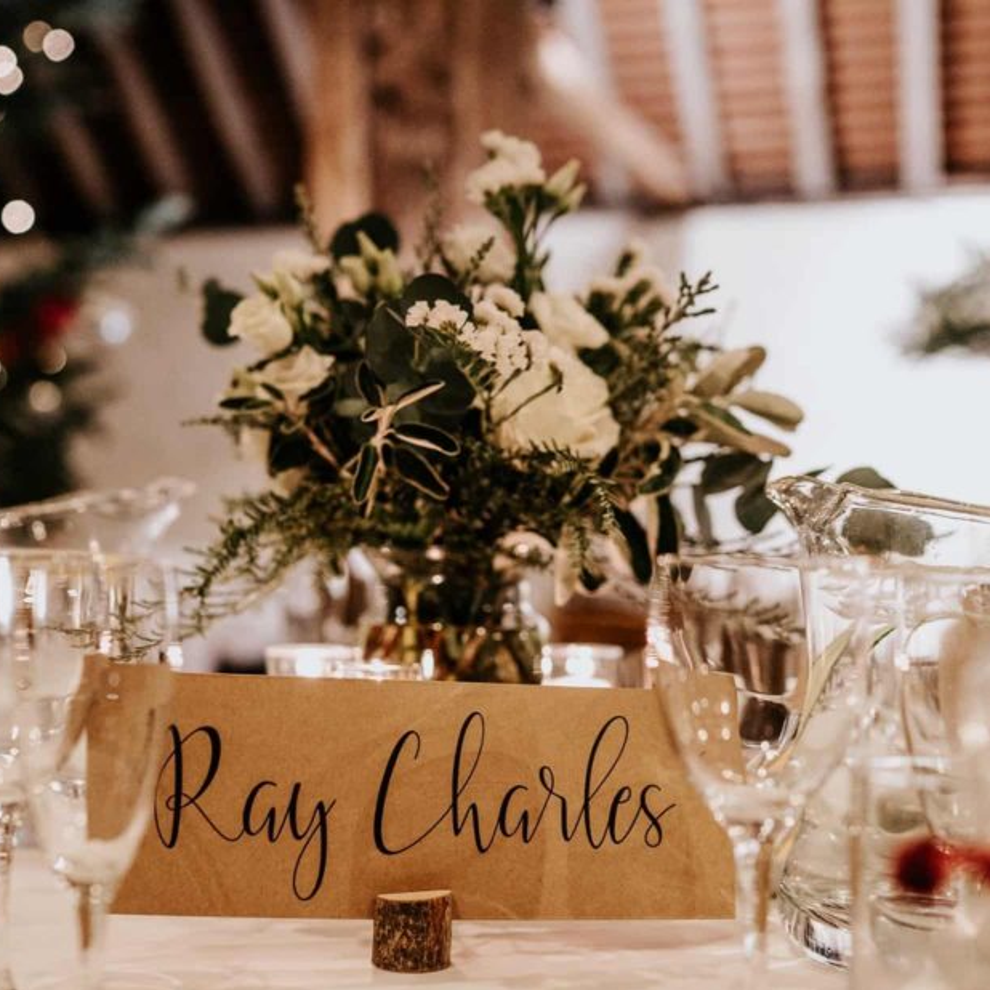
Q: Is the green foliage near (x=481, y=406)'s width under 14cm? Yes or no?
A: No
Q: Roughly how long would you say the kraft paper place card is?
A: 26.6cm
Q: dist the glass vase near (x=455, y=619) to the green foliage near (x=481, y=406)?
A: 13.1cm
